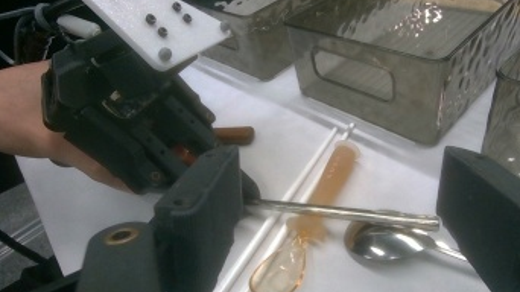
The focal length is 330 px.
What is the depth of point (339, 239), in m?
0.213
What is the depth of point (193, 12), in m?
0.175
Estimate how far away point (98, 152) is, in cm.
17.9
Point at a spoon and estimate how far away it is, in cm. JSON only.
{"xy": [376, 242], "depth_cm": 20.2}
